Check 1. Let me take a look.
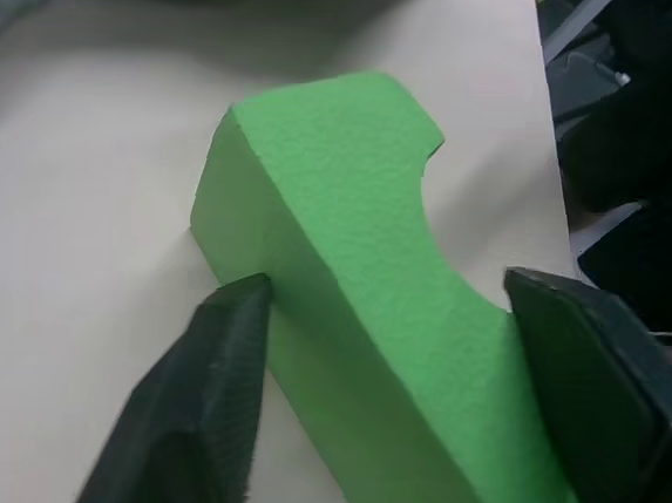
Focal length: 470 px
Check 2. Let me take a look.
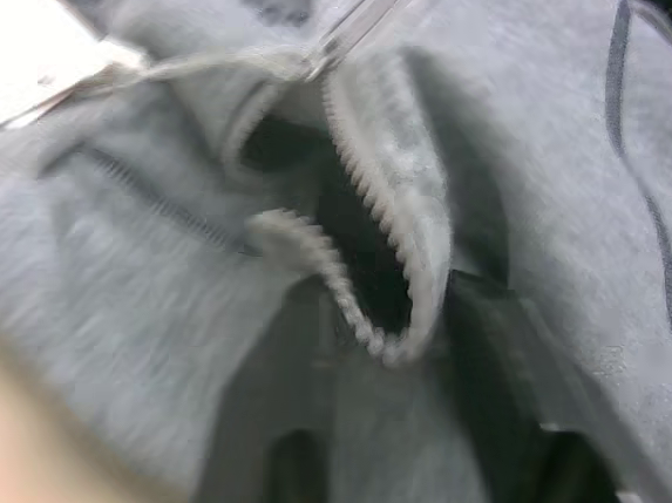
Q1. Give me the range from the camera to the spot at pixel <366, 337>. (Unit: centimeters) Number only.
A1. 8.3

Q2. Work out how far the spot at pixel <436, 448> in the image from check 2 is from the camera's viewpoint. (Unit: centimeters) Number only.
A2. 8.0

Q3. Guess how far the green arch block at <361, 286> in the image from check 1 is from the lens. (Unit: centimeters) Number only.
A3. 8.3

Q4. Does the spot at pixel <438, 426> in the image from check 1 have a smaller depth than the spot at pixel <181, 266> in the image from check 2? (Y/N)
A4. Y

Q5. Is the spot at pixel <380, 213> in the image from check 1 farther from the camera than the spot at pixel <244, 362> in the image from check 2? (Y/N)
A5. Y

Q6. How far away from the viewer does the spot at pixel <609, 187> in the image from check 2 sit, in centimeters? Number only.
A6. 9.4

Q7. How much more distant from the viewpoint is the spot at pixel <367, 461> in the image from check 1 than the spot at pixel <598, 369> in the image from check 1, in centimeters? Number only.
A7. 2.9

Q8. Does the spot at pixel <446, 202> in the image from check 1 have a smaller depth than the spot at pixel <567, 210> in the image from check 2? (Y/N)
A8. N

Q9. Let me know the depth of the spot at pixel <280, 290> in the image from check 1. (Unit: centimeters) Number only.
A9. 9.8

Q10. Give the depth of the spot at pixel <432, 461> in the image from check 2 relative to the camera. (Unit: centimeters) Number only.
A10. 8.0

